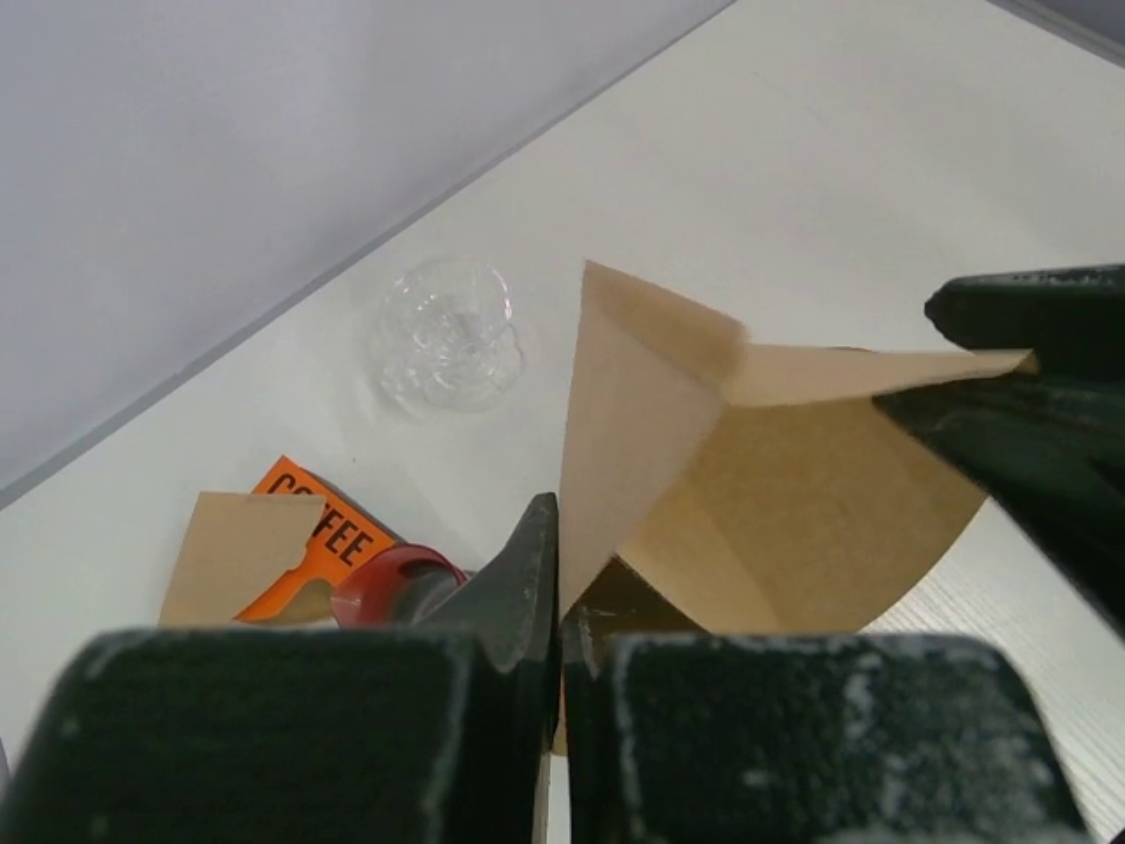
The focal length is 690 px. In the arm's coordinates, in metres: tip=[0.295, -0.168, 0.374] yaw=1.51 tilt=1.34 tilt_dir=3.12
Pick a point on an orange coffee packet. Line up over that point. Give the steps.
Orange coffee packet: pixel (331, 514)
Going straight down, the gripper lands at: (655, 684)
Error right in the picture ≈ -0.223 m
Error up in the picture ≈ 0.115 m
Picture right, in the arm's axes = (cos(yaw), sin(yaw)) = (cos(1.51), sin(1.51)) = (0.061, 0.998)
Picture up, in the arm's axes = (-sin(yaw), cos(yaw)) = (-0.998, 0.061)
Move = error right · picture right + error up · picture up = -0.223 · (0.061, 0.998) + 0.115 · (-0.998, 0.061) = (-0.128, -0.216) m
New position = tip + move = (0.295, -0.168) + (-0.128, -0.216) = (0.167, -0.384) m
Distance to move = √((-0.128)² + (-0.216)²) = 0.251 m
Lined up before the move (within 0.02 m)? 0.251 ≥ 0.02, so no
